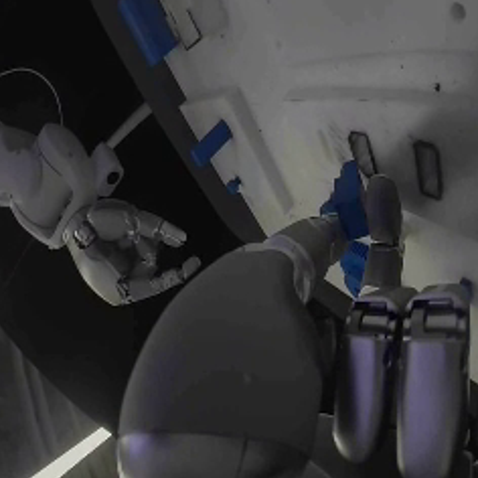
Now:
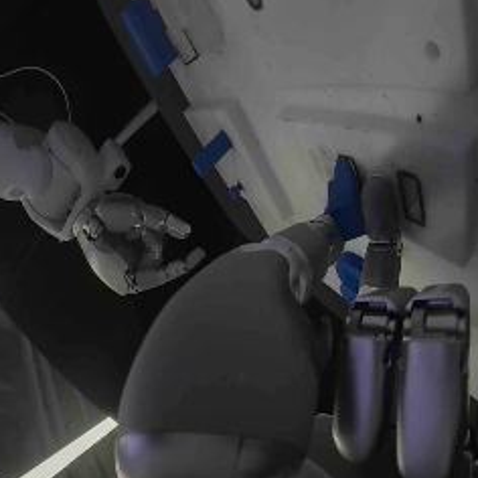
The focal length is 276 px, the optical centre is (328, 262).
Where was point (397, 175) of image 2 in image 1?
[414, 146]
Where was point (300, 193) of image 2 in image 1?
[304, 181]
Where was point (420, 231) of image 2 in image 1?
[435, 206]
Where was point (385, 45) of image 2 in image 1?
[408, 10]
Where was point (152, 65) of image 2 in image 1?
[150, 54]
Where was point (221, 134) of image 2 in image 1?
[221, 124]
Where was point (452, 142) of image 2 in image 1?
[473, 108]
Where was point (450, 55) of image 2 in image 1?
[476, 15]
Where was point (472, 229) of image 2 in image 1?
out of view
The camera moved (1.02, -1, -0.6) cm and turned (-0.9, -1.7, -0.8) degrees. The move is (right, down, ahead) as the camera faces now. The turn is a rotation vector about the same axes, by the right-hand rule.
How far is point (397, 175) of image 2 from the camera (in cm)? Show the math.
Match in image 1: (414, 146)
Lens distortion: too large to triangulate
Estimated depth ≈ 11.0 cm
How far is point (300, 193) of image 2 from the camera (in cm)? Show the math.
Match in image 1: (304, 181)
Lens distortion: too large to triangulate
Estimated depth ≈ 22.6 cm
